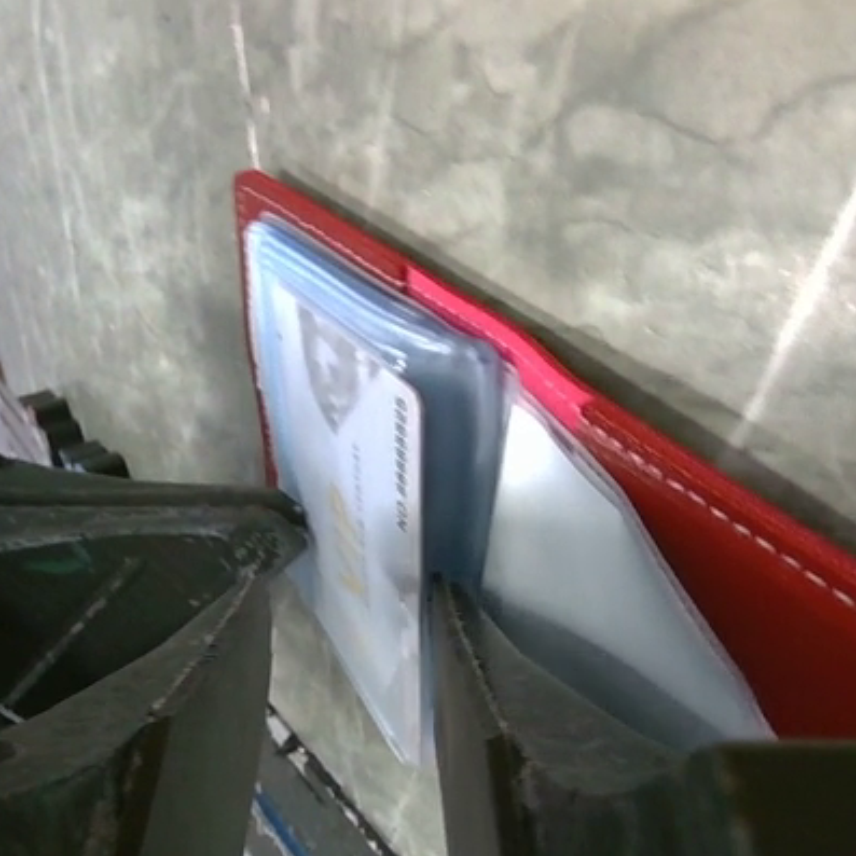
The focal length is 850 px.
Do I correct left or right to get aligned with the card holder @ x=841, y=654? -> Right.
